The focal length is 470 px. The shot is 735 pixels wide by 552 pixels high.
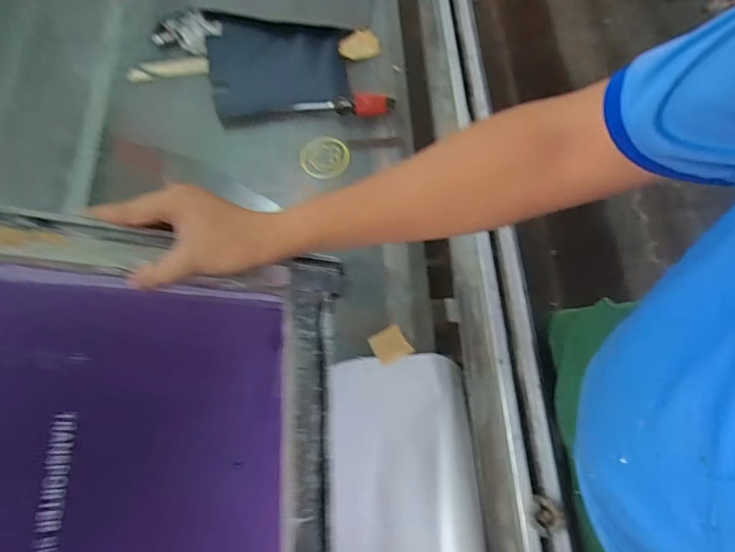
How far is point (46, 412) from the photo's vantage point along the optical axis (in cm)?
36.1

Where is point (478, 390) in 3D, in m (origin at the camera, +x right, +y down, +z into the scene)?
(0.157, 0.162, 0.648)

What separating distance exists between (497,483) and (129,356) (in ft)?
1.50

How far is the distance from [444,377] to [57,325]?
456 millimetres

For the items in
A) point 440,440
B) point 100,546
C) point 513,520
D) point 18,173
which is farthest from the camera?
point 18,173

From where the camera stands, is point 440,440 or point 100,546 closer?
point 100,546

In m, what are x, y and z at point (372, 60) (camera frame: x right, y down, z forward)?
(0.012, -0.392, 0.882)

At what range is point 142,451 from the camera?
0.39 metres

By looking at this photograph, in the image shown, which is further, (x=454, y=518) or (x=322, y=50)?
(x=322, y=50)

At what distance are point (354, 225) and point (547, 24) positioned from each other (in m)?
1.55

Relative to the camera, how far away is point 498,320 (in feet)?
2.06

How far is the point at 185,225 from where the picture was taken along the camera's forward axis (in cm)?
38.7

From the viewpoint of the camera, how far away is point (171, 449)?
0.40m

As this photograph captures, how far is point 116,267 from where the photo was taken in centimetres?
39.7

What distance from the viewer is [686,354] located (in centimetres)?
29.4

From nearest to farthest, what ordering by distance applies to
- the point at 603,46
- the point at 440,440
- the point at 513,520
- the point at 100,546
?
the point at 100,546
the point at 513,520
the point at 440,440
the point at 603,46

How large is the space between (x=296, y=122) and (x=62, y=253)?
1.772ft

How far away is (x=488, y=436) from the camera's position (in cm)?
61.7

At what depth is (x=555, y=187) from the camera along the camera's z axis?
348 millimetres

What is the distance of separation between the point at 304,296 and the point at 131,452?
19.1cm

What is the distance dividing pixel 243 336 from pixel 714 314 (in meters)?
0.37

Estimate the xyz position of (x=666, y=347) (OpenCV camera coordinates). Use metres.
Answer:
(0.207, 0.049, 0.312)

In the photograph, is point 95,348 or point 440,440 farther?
point 440,440
